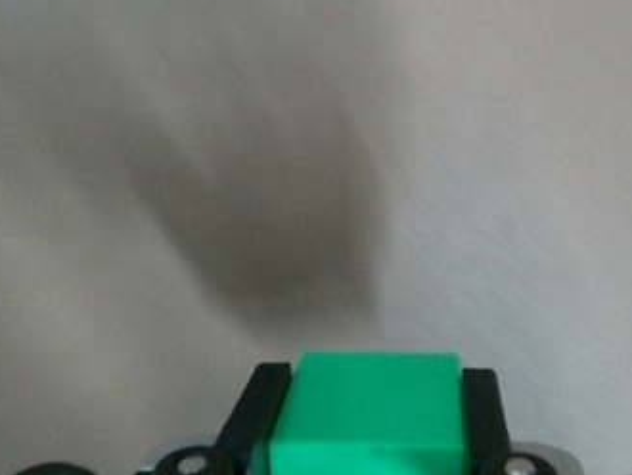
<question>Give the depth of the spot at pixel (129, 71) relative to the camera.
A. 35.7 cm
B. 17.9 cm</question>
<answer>B.</answer>
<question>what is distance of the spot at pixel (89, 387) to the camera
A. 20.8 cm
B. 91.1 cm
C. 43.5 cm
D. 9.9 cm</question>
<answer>A.</answer>
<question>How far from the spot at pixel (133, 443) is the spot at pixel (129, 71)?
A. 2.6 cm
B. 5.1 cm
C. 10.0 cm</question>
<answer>C.</answer>
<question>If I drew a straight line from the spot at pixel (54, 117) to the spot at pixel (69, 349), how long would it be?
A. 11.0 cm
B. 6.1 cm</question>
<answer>B.</answer>
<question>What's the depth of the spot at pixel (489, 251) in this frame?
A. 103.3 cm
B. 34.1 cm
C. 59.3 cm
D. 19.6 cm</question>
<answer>D.</answer>
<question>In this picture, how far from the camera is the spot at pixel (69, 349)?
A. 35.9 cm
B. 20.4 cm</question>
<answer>B.</answer>
